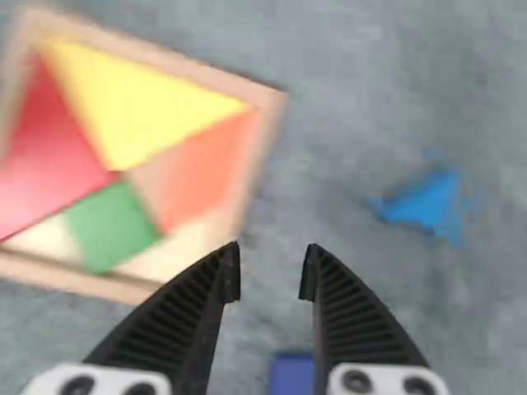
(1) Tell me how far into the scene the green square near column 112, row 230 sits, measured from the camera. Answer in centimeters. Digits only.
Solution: 18
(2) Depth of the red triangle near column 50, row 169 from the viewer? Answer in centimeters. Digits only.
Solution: 17
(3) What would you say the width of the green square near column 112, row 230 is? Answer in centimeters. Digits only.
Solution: 3
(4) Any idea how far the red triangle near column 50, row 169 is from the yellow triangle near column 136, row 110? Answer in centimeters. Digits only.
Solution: 5
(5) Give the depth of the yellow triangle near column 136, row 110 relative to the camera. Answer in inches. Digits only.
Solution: 7
